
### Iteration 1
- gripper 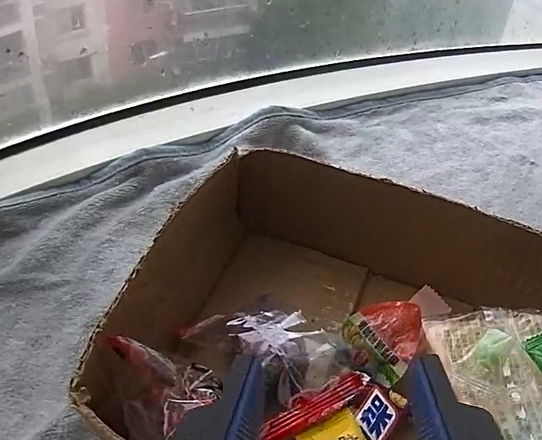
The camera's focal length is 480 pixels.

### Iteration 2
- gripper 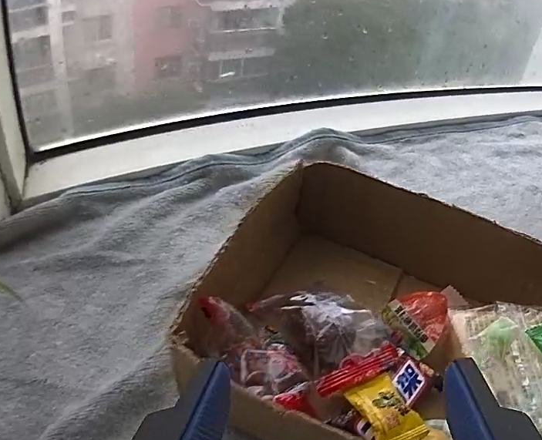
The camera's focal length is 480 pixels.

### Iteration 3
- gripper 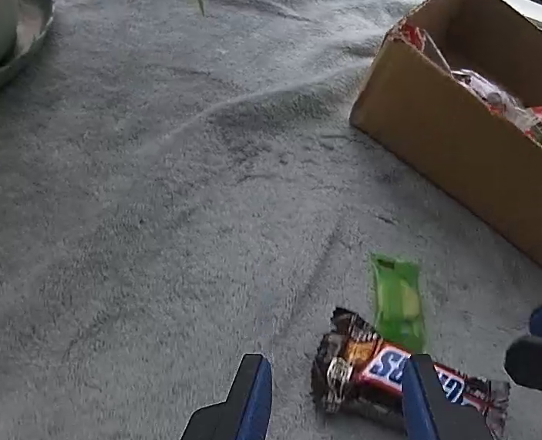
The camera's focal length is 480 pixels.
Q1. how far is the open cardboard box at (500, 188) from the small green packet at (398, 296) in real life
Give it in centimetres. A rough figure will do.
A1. They're about 8 centimetres apart.

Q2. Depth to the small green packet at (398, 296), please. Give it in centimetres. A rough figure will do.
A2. Approximately 19 centimetres.

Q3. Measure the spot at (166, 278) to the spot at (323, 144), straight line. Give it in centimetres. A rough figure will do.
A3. Approximately 11 centimetres.

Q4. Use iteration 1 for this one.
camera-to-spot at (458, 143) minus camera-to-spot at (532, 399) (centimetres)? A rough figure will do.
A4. Estimated 21 centimetres.

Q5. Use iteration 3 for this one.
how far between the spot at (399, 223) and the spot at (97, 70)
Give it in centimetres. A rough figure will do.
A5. Estimated: 18 centimetres.

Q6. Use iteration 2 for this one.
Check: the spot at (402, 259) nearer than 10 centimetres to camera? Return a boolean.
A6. false

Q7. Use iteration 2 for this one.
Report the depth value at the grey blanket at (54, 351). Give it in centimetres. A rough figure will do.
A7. I'd say 26 centimetres.

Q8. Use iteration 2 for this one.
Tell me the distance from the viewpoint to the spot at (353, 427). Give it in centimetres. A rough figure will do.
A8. Maybe 22 centimetres.

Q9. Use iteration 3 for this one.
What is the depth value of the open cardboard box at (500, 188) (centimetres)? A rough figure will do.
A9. 22 centimetres from the camera.

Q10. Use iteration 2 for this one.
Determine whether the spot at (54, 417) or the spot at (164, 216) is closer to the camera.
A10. The spot at (54, 417), I think.

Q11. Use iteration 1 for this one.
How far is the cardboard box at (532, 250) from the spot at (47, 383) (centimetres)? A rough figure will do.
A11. That's roughly 27 centimetres.

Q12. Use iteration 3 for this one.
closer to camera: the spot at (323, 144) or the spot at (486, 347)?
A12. It's the spot at (486, 347).

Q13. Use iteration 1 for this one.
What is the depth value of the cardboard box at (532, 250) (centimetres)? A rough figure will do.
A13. It's roughly 23 centimetres from the lens.

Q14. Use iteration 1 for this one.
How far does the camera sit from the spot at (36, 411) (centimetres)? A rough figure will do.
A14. Close to 21 centimetres.

